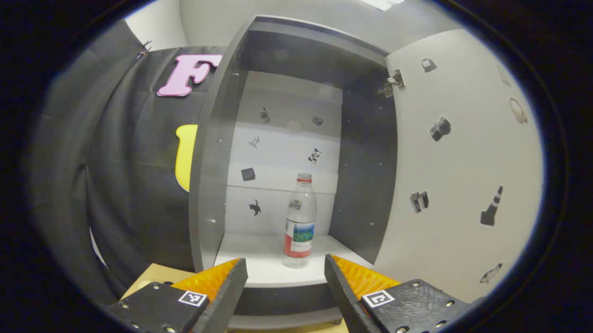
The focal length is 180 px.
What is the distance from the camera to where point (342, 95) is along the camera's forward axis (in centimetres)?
63.4

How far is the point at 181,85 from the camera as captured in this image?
64.6cm

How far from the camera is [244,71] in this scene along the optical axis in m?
0.440

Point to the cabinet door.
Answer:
[459,161]

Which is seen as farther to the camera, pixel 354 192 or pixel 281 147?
pixel 281 147

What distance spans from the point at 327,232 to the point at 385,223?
0.315 metres

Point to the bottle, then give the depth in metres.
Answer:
[299, 221], 0.337 metres

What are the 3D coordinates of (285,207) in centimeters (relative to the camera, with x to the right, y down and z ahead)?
(-3.6, 15.8, 56.7)

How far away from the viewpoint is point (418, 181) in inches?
10.58

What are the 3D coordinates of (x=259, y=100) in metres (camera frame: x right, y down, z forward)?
(-0.125, -0.265, 0.557)

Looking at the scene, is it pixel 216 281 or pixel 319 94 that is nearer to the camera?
pixel 216 281

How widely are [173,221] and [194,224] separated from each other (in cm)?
54.1

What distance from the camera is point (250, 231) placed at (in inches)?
20.65

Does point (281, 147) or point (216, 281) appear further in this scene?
point (281, 147)

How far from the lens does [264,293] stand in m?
0.398

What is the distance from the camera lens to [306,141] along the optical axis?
0.603 meters

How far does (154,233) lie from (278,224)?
59.8 cm

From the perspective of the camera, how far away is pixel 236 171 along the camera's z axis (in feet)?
1.710

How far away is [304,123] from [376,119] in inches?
10.50
